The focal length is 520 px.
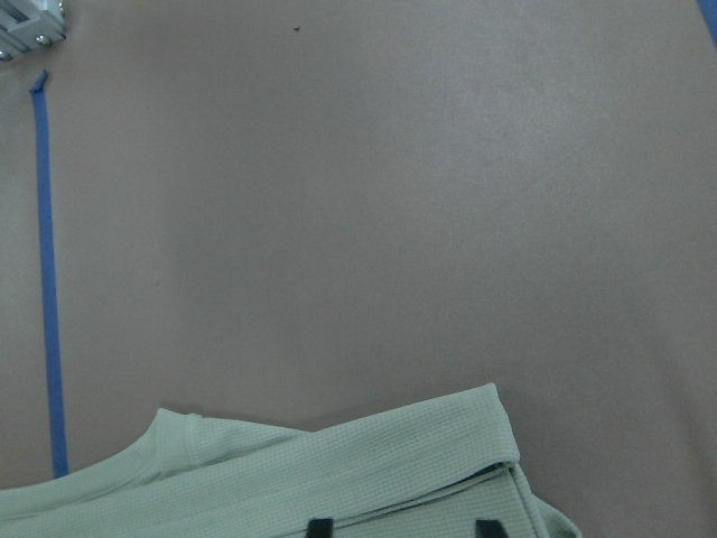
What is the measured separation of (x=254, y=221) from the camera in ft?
0.97

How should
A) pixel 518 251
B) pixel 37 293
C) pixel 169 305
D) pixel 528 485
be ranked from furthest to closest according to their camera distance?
pixel 37 293 > pixel 169 305 > pixel 518 251 > pixel 528 485

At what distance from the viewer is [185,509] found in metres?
0.27

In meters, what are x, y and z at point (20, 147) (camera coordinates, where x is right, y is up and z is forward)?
(-0.229, 0.081, 0.348)

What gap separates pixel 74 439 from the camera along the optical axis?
29.4cm

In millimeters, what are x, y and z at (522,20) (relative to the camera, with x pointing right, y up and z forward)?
(90, 136, 285)

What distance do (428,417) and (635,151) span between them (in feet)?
0.55

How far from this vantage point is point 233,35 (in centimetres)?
32.8

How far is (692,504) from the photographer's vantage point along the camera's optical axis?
0.22 meters

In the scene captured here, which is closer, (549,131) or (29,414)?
(549,131)

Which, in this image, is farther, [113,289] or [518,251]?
[113,289]

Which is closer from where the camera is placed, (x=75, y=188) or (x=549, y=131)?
(x=549, y=131)

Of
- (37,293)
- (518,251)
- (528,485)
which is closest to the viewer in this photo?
(528,485)

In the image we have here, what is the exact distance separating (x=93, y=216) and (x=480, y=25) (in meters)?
0.26

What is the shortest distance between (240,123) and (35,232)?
15.1cm

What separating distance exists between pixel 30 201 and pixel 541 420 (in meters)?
0.34

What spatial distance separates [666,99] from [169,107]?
0.28 meters

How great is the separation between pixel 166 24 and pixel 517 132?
239 millimetres

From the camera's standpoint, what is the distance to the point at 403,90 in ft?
0.96

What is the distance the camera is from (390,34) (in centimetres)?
30.2

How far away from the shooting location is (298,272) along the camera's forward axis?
0.28 m

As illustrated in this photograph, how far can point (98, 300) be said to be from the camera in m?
0.31

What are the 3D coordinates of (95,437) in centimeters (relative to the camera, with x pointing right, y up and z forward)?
(-14.9, -9.6, 29.1)
